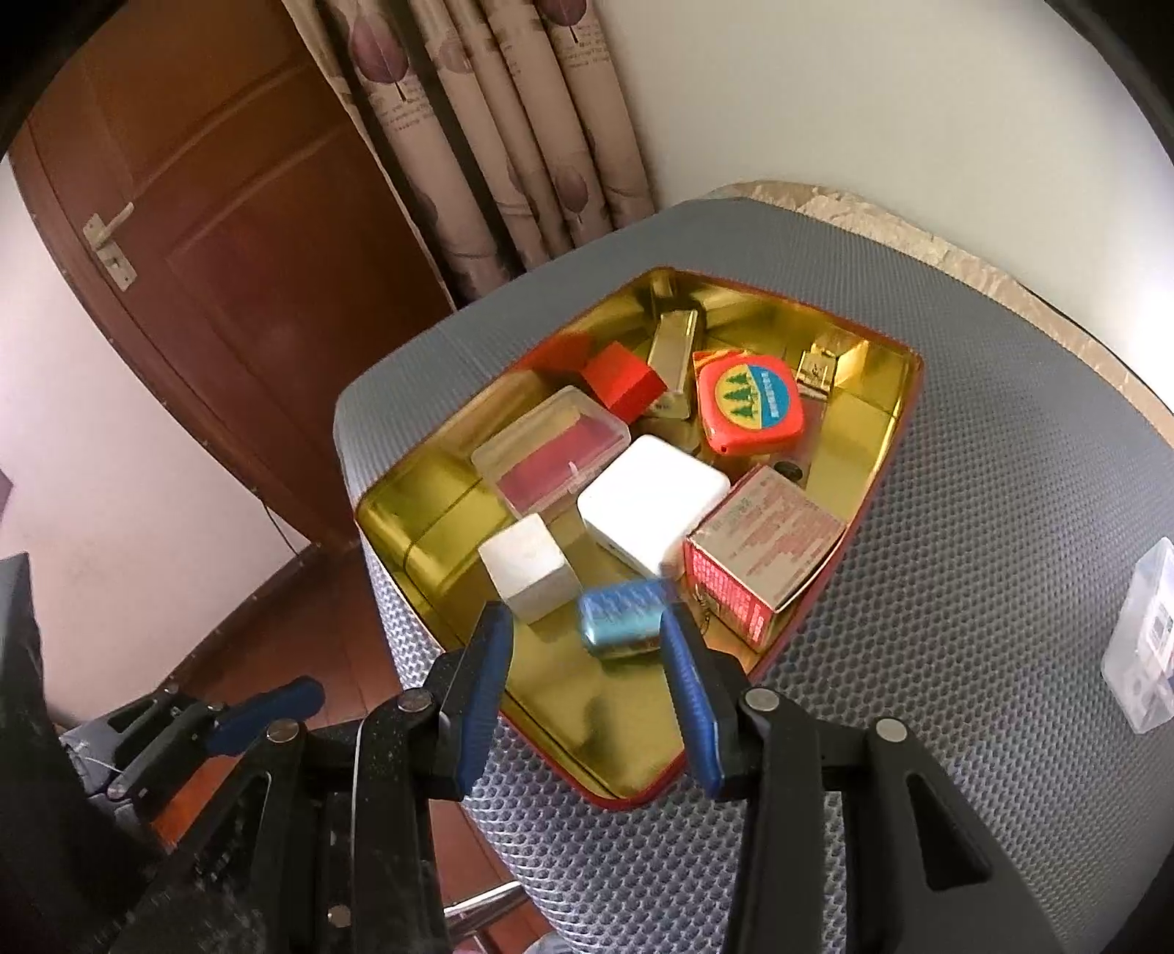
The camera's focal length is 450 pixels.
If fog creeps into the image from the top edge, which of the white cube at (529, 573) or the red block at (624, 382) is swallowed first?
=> the red block
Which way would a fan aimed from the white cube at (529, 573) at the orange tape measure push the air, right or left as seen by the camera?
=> right
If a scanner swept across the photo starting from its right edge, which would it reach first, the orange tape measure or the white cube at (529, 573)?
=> the orange tape measure
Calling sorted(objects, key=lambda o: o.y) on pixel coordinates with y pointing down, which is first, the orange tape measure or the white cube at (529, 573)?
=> the orange tape measure
